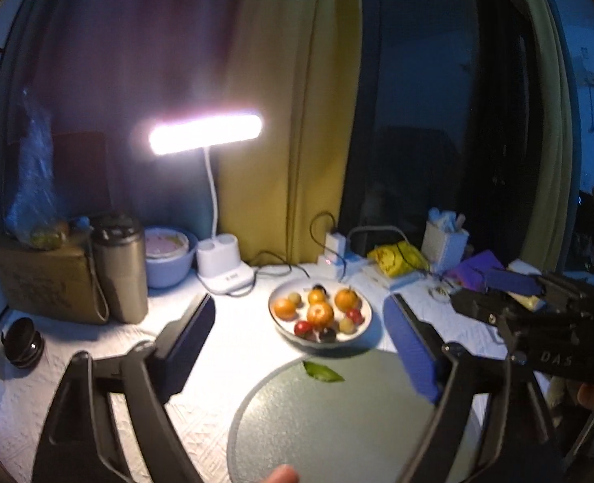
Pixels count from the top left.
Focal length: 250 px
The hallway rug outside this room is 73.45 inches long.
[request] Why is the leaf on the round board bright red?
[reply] The leaf on the round board is actually green, not red.
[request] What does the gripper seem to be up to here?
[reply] It seems to be getting ready to handle the leaf or the fruit on the table, though nothing is held yet.
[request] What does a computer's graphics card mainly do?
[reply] It mainly processes and produces the images shown on the display.
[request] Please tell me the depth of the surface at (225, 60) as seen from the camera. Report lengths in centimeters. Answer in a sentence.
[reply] The depth is 36.2 centimetres.
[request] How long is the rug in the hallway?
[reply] The hallway rug is 73.45 inches long.
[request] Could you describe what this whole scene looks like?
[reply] A table with a white textured cover stands in front of curtains and a dark window, lit by a bright white lamp. On it are a plate of small fruits, a round grey-green mat or board with a green leaf on it, a metallic flask, a brown box and various items by the window. Dark gripper jaws reach in from the bottom of the view.
